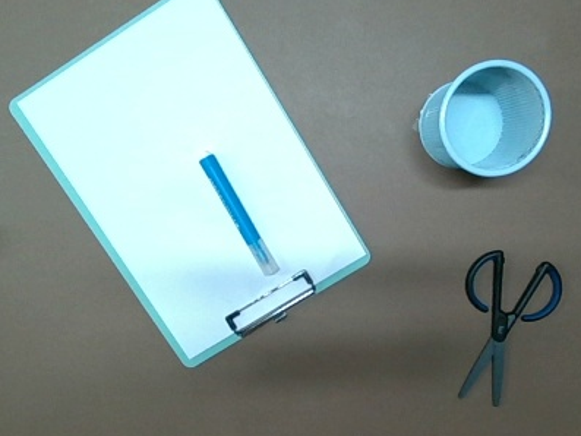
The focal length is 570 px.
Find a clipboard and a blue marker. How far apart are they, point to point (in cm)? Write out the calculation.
Clipboard: pixel (171, 91), depth ≈ 53.2 cm
Blue marker: pixel (210, 164), depth ≈ 53.1 cm
Gap across the image ≈ 7.9 cm
Depth gap = 53.2 − 53.1 = 0.1 cm
Total distance = √(gap across the image² + depth gap²) = √(7.9² + 0.1²) = 7.9 cm
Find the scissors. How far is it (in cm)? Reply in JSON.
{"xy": [502, 321], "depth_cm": 57.8}
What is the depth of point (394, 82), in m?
0.535
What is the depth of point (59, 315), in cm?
57.3
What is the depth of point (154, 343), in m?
0.580
